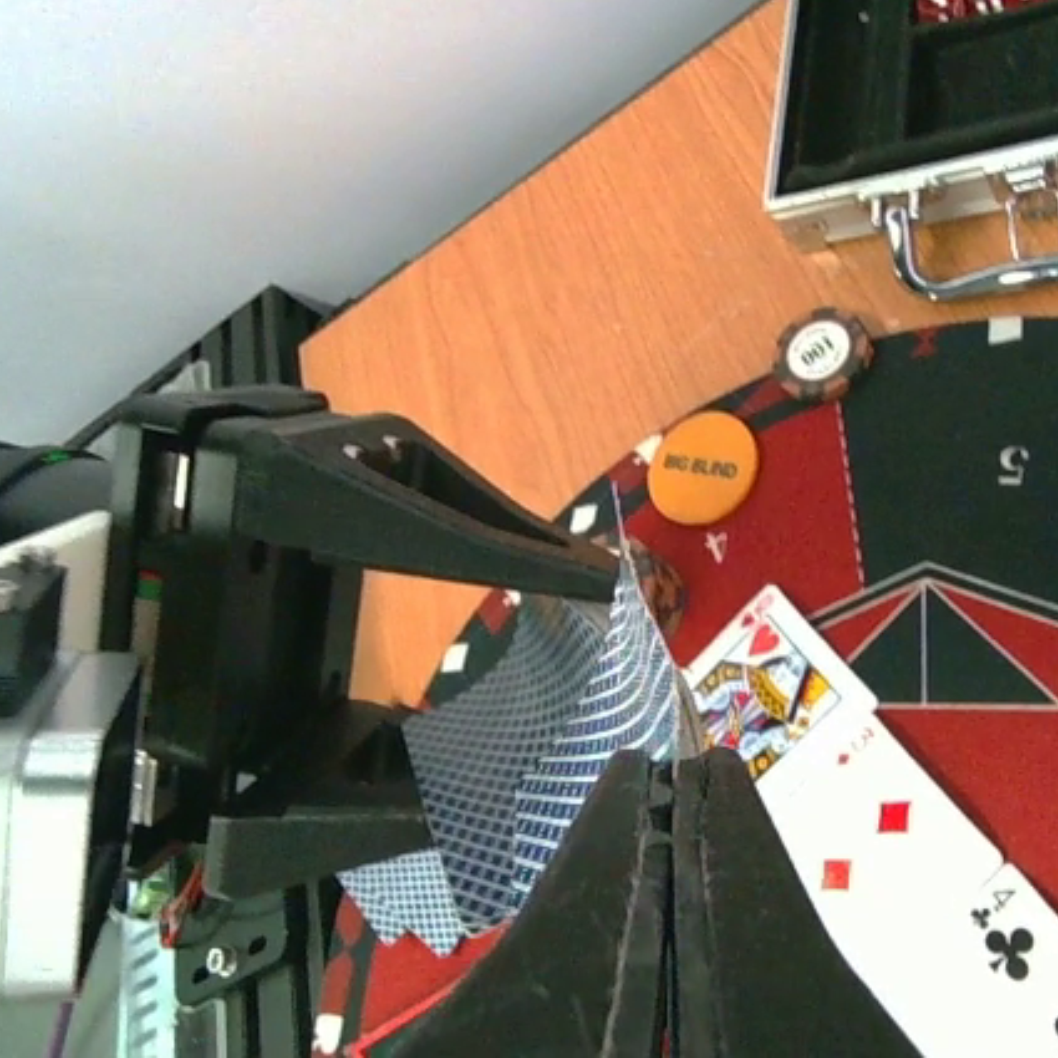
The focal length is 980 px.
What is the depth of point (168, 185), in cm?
55.9
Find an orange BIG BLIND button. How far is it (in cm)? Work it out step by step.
Position in the image: (705, 461)
Edge pixels: (660, 511), (745, 427)
Size in the image = √((745 - 660)² + (511 - 427)²) = 120 px
Real size ≈ 4.8 cm
Depth = focal length × real size / size in the image = 980 × 4.8 / 120 = 39.2 cm
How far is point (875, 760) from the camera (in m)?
0.316
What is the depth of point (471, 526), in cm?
19.8
